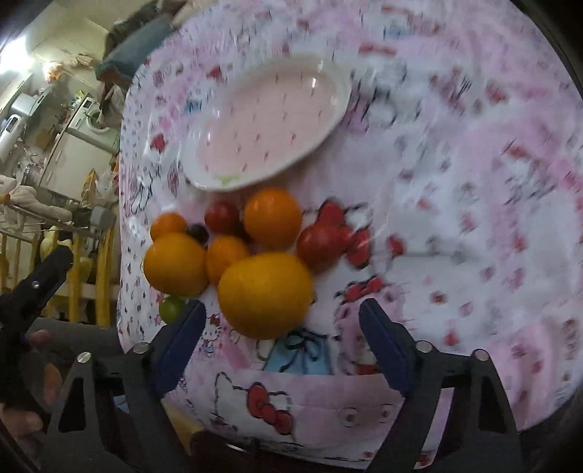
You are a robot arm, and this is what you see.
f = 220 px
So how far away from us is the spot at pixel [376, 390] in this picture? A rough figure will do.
10 cm
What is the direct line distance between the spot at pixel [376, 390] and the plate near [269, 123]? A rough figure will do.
25 cm
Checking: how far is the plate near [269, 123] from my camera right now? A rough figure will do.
22 cm
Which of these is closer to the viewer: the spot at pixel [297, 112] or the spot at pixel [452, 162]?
the spot at pixel [452, 162]
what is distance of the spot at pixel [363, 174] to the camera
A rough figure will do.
15 cm
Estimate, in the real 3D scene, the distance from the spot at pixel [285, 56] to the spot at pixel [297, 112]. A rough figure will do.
10 cm
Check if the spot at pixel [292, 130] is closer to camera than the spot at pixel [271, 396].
no
